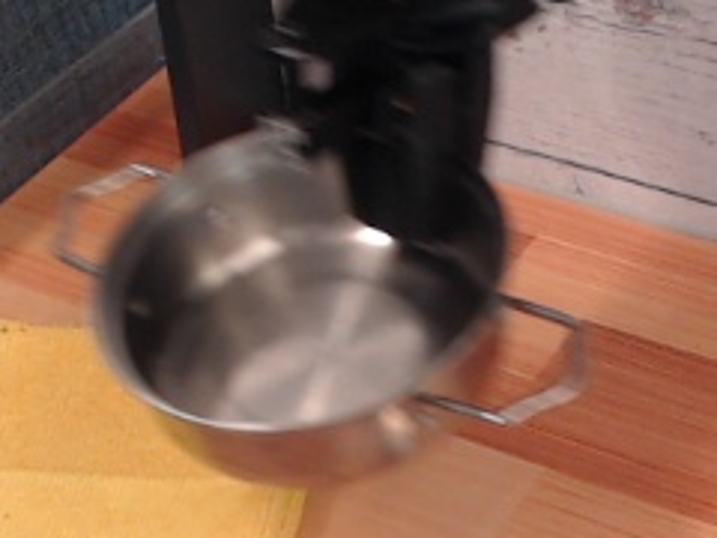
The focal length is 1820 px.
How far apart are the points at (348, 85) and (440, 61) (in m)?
0.035
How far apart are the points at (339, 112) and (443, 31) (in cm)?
4.5
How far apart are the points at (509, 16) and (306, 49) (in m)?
0.087
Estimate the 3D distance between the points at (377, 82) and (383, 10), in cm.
2.0
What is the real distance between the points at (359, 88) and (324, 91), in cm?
0.9
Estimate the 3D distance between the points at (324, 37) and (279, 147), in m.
0.028
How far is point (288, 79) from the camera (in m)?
0.398
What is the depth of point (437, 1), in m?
0.418
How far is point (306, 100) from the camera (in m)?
0.404
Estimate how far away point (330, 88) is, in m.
0.414
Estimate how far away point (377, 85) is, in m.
0.422
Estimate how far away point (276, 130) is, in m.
0.405
